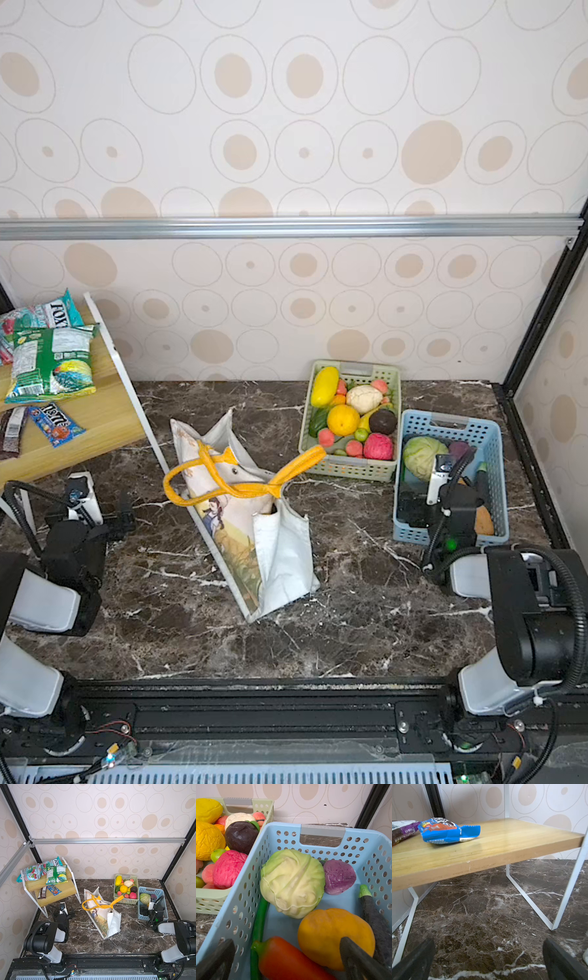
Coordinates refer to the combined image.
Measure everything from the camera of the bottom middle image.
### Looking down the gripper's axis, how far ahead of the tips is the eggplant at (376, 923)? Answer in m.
That'd be 0.047 m.

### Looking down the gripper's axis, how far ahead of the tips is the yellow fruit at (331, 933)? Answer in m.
That'd be 0.018 m.

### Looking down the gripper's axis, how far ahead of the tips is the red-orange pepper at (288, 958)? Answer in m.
That'd be 0.006 m.

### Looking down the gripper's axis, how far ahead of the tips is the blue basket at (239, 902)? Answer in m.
That'd be 0.038 m.

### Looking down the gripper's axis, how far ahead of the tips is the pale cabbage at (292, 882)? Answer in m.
That'd be 0.055 m.

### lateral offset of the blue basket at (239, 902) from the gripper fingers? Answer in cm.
Estimate: 5.2 cm to the left.

